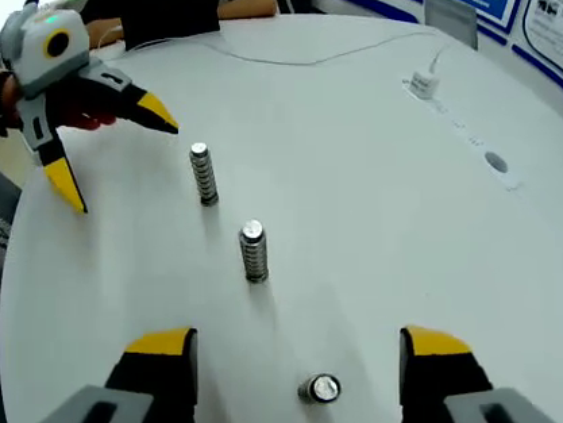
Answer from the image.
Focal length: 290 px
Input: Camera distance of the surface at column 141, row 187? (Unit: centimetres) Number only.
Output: 24.8
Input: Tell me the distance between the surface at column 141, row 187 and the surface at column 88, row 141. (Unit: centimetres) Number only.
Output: 13.5
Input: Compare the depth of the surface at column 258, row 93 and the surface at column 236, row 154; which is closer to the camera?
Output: surface at column 236, row 154
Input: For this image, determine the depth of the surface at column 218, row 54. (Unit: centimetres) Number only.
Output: 45.3
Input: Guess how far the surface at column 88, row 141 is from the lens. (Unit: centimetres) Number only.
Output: 29.2
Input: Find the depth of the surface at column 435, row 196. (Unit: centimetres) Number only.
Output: 25.7
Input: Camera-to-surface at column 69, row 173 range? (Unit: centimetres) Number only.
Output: 17.3
